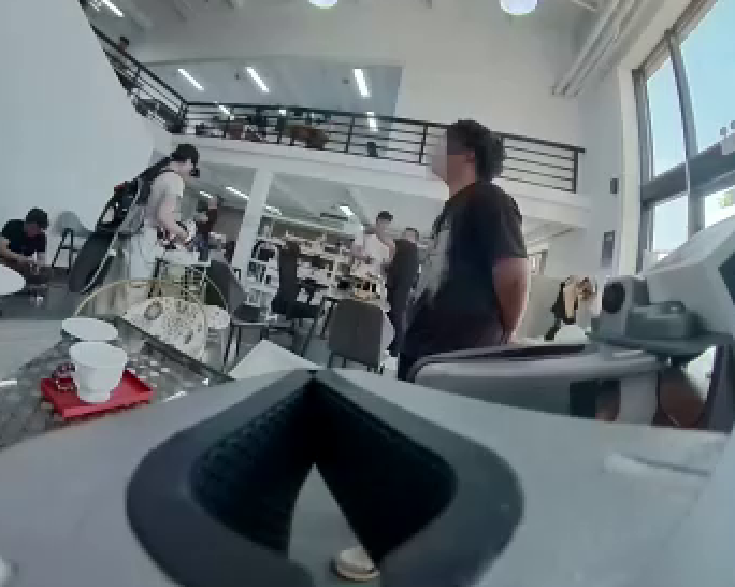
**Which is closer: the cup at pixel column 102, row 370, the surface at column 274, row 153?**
From the camera's viewpoint, the closer of the cup at pixel column 102, row 370 and the surface at column 274, row 153 is the cup at pixel column 102, row 370.

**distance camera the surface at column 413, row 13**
From where the picture was taken, the surface at column 413, row 13 is about 428.1 cm away.

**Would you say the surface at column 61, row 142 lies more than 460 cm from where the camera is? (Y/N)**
N

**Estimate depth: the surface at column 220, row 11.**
The surface at column 220, row 11 appears at a camera distance of 443.0 cm.

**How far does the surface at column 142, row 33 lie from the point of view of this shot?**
The camera is separated from the surface at column 142, row 33 by 461.5 cm.

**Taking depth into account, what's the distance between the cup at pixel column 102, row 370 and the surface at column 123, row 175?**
From the cup at pixel column 102, row 370 to the surface at column 123, row 175 it is 406.4 cm.

